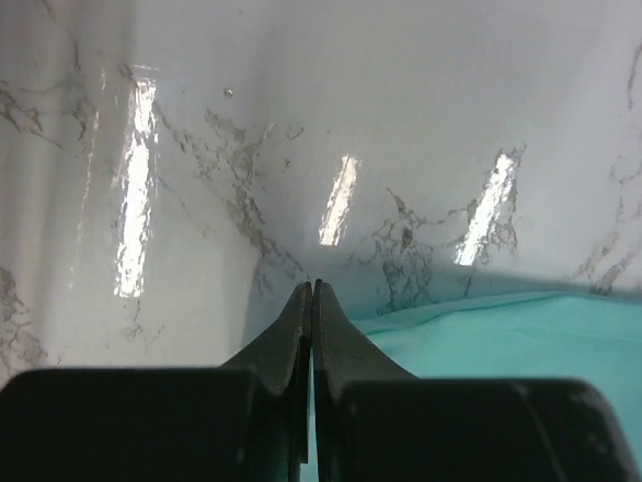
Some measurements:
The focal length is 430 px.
Question: How much distance separates the camera from point (x=385, y=280) in metres? Number only.
Answer: 0.184

Question: whether point (x=359, y=242) is farther from the viewer than point (x=394, y=22)
Answer: yes

Question: Distance of point (x=107, y=283) relative to point (x=215, y=107) in metres? Number only.
Answer: 0.078

